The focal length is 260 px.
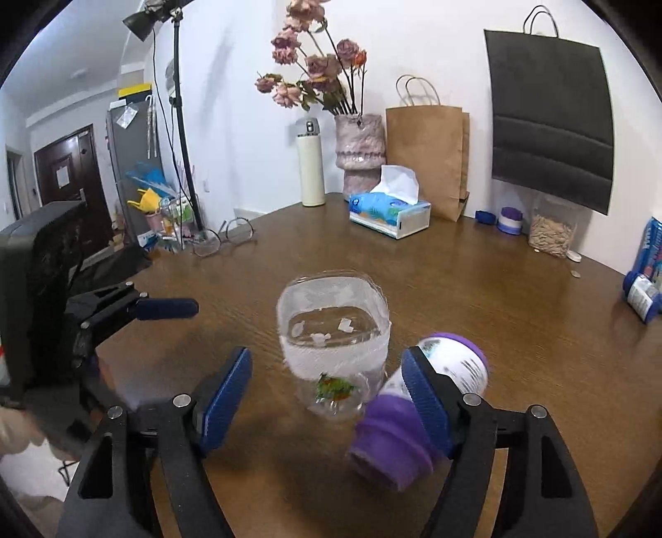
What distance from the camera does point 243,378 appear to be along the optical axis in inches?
3.93

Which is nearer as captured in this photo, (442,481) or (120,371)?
(442,481)

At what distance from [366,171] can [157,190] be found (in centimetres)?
207.4

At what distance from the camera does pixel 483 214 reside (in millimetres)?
499

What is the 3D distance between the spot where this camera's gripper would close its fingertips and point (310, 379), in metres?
0.02

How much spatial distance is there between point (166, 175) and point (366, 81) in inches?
92.20

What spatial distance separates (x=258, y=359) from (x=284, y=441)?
8.9cm

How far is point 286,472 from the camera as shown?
135 mm

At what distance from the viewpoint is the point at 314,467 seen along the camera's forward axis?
5.45 inches

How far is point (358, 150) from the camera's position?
558mm

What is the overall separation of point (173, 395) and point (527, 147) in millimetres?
613

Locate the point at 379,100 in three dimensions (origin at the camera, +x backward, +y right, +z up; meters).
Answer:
(-0.552, 0.139, 0.486)

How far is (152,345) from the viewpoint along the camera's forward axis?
244 mm

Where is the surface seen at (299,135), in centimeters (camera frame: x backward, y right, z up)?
(-56.1, -7.1, 36.1)

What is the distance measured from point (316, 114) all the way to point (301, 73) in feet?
0.58

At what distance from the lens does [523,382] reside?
16.7 centimetres

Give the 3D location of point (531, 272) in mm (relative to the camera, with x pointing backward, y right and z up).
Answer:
(-315, 329, 12)

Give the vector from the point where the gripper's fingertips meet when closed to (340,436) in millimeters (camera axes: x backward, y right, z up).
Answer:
(-30, 8, -76)

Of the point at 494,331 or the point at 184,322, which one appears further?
the point at 184,322

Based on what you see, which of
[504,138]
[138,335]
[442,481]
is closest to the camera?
[442,481]

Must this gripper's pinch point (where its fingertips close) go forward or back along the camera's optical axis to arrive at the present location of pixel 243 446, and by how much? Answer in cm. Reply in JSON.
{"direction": "forward", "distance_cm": 2.2}

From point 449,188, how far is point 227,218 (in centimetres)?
134.4

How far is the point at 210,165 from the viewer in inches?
52.67

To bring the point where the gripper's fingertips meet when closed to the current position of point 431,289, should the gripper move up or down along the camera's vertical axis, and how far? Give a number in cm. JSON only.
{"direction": "up", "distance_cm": 2.5}

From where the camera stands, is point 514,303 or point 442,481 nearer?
point 442,481

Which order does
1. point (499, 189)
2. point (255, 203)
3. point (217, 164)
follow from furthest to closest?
point (217, 164), point (255, 203), point (499, 189)

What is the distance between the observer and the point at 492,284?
299 mm
